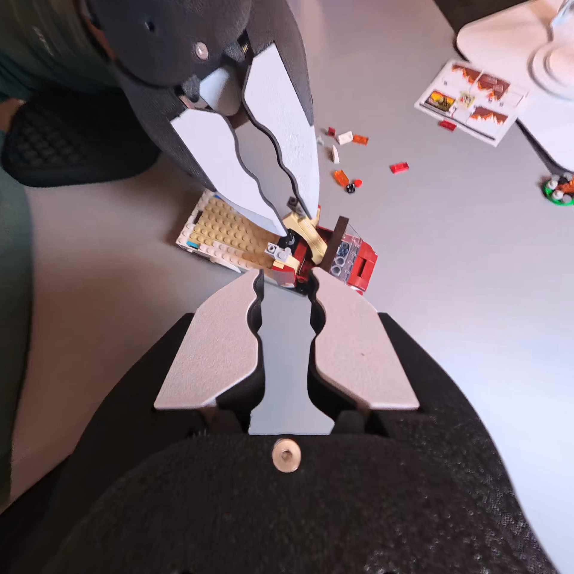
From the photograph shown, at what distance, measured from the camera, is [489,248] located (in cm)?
22.8

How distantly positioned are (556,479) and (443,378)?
22.5cm

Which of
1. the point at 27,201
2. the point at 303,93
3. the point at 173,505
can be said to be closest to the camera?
the point at 173,505

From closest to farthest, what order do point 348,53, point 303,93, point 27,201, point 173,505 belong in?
point 173,505
point 303,93
point 27,201
point 348,53

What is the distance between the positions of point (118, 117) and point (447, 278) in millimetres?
392

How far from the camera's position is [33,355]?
232 mm

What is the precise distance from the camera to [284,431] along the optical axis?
20.1 cm

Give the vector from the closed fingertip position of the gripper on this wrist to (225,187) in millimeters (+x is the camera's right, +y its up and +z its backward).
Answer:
(-38, 54, -5)

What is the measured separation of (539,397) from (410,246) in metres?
0.159

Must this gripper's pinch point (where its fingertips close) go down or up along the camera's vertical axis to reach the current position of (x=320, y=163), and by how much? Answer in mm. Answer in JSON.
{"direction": "up", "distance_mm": 127}

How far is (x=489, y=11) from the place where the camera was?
0.301 m

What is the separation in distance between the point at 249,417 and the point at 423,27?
1.613 feet

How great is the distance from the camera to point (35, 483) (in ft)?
0.667

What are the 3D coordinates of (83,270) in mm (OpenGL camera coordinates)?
(-213, 17, -252)

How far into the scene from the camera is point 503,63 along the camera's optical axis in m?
0.276

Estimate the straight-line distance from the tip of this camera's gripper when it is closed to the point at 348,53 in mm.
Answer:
333

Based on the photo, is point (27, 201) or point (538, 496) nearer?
point (538, 496)

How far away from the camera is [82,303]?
0.243 metres

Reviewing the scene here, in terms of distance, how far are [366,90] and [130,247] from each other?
1.065 feet

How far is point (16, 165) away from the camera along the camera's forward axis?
26.8 centimetres

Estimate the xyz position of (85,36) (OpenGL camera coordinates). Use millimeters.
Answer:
(-158, 196, -189)

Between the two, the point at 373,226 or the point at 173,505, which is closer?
the point at 173,505

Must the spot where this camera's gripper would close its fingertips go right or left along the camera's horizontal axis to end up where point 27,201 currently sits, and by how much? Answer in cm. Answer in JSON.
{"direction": "left", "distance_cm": 29.9}

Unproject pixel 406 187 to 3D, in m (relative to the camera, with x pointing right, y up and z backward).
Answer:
(0.124, 0.103, -0.250)

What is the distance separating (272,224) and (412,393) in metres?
0.133

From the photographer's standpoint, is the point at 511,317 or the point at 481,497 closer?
the point at 481,497

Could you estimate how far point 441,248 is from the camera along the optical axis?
23.2 centimetres
